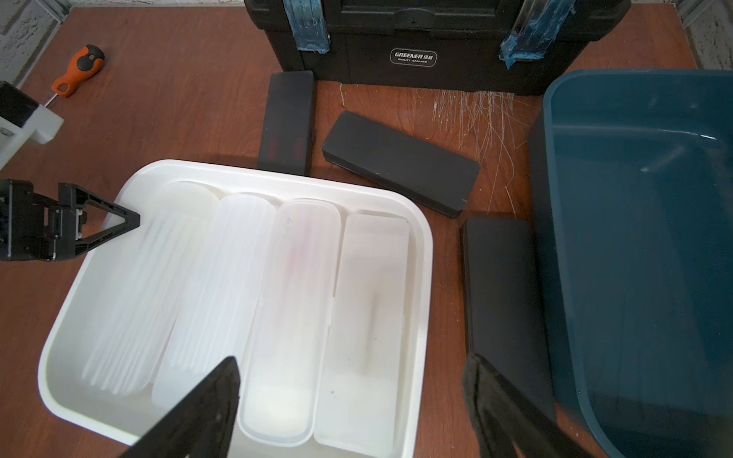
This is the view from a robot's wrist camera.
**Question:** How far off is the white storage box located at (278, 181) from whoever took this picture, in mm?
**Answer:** 281mm

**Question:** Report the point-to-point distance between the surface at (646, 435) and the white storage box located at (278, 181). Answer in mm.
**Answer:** 422mm

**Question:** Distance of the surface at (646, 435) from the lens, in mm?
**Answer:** 238mm

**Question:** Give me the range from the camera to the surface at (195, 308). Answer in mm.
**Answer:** 276mm

